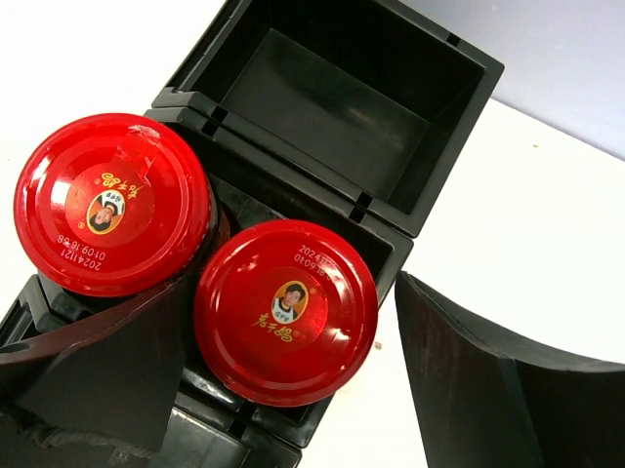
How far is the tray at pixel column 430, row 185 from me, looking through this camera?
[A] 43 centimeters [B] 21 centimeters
[B]
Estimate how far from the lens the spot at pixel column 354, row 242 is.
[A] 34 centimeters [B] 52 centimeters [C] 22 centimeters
[C]
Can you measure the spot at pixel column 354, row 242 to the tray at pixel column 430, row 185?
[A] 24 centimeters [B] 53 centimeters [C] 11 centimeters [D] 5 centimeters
[D]
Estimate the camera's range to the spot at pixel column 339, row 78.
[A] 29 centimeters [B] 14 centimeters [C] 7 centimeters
[A]
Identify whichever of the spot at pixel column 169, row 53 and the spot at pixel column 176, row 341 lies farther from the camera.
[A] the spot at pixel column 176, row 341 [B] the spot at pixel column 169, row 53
[B]
